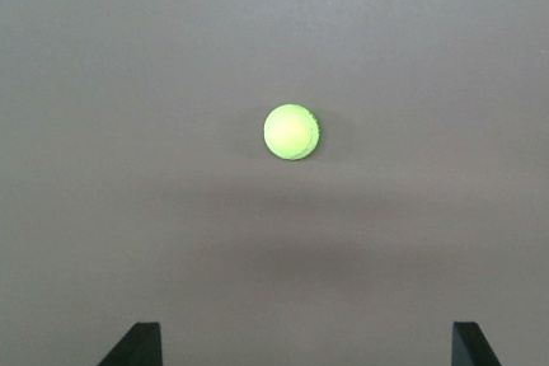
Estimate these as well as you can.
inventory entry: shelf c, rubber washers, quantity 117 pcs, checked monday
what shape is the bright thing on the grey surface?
it's round, like a ball.
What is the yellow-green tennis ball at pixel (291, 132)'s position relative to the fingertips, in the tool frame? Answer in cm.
4.5 cm to the left, then 4.0 cm up, then 40.6 cm forward
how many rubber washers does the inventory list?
117 pcs
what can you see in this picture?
a yellow-green ball on a plain grey surface, with two dark gripper fingers at the bottom edge.
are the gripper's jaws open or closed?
open, wide apart
